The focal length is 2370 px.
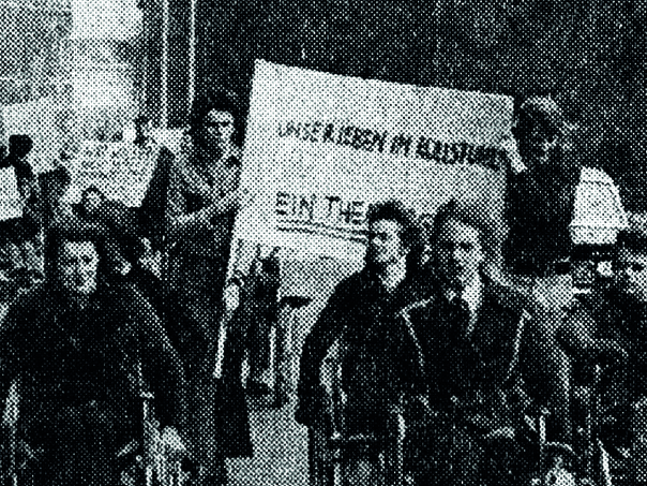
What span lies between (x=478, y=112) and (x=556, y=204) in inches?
53.2

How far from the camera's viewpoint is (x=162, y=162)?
11.6 metres

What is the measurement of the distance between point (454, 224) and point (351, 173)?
491mm

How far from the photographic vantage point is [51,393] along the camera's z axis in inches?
311

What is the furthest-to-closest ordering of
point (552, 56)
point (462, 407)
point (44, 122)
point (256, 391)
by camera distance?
point (552, 56) > point (44, 122) > point (256, 391) > point (462, 407)

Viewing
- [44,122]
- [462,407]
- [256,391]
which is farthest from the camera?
[44,122]

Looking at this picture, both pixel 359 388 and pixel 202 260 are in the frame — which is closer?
pixel 359 388

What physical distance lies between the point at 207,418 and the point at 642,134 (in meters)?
19.3

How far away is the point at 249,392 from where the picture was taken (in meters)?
14.3

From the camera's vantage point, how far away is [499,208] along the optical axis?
8.78 meters

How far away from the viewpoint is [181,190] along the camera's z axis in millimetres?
11596

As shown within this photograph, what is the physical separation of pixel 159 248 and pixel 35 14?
159ft

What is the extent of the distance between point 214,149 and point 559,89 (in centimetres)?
1813

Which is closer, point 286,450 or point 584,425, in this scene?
point 584,425

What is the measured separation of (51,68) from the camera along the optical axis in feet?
205

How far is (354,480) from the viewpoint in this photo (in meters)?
8.50

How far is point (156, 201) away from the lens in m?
11.6

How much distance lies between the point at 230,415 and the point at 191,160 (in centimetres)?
146

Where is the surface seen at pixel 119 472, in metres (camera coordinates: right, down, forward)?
(-0.69, 0.78, 8.02)

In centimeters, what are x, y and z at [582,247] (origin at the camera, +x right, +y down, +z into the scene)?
(117, 2, 1091)

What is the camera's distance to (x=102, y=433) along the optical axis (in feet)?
25.9

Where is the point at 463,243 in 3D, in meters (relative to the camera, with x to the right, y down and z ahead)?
(0.48, 0.00, 8.20)

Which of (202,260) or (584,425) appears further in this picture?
(202,260)
